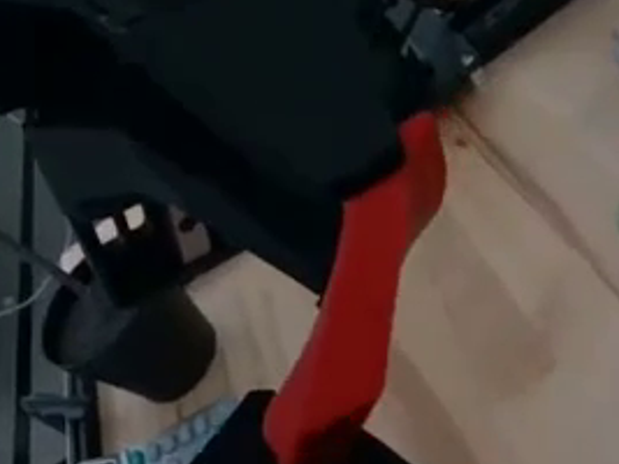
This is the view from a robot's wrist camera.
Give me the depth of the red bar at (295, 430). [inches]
3.3
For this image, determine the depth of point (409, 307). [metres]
0.523
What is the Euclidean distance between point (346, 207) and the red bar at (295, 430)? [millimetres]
26
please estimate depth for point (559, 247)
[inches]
19.2
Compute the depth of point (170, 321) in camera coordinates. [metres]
0.550
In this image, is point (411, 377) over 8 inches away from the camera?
Yep.
